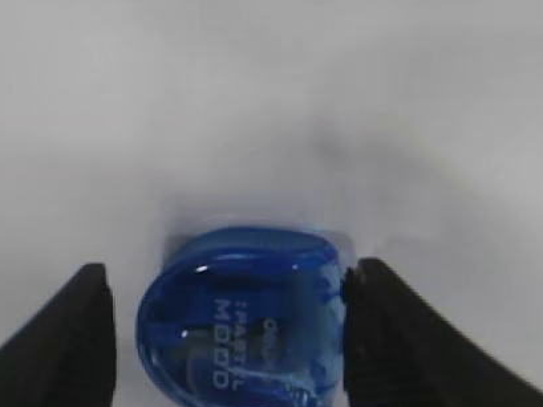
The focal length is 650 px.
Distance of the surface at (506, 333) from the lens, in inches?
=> Roughly 5.6 in from the viewpoint.
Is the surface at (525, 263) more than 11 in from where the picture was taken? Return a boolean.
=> False
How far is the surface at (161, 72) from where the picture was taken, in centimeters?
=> 13.6 cm, roughly.
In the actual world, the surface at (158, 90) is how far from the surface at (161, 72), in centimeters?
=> Close to 0.4 cm.
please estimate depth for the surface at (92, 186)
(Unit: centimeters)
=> It's 14.3 cm away.
